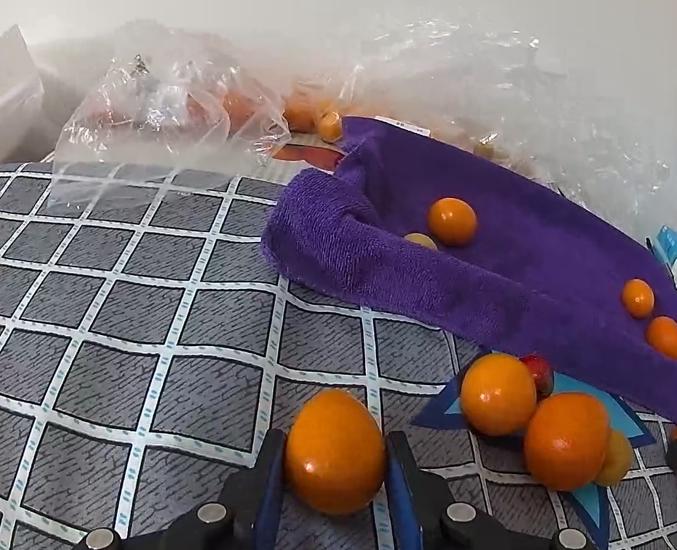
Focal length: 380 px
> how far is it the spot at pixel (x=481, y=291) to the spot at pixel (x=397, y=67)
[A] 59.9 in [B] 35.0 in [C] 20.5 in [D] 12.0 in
[D]
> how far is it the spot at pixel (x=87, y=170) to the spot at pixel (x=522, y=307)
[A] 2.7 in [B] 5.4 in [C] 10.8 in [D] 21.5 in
[C]
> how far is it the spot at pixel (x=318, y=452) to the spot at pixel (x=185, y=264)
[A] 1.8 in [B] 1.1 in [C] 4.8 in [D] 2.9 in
[C]
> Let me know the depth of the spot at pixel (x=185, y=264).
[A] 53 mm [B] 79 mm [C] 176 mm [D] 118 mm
[C]
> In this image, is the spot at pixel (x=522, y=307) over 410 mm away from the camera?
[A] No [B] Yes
[A]
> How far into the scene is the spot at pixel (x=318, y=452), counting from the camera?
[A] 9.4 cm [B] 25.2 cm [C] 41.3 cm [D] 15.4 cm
[A]
